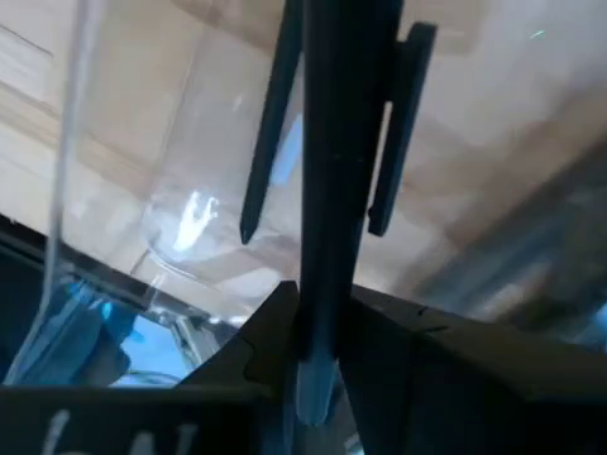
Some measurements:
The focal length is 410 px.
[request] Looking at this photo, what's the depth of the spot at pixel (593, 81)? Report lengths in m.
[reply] I'd estimate 0.170 m.
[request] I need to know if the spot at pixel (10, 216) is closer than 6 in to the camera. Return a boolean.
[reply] false
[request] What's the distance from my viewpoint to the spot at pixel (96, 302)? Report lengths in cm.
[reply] The camera is 28.0 cm from the spot at pixel (96, 302).
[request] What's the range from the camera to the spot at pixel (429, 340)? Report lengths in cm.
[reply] About 6.2 cm from the camera.
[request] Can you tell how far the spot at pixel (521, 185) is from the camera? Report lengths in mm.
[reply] It's about 202 mm away.
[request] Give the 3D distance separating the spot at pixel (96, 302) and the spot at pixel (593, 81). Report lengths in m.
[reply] Roughly 0.301 m in a straight line.
